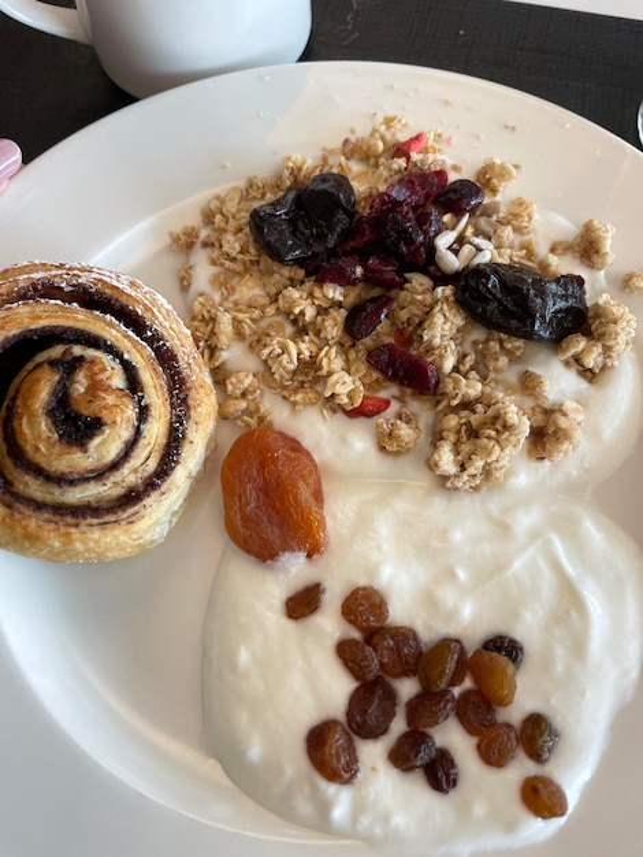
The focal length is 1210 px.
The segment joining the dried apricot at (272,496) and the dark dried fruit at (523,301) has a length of 9.5 cm.
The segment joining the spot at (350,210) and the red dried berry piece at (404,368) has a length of 5.5 cm.
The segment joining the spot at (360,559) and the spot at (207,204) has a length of 13.1 cm.
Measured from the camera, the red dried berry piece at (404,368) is 37.2 cm away.
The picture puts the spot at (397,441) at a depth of 36.6 cm.
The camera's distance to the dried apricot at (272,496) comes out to 36.0 cm.
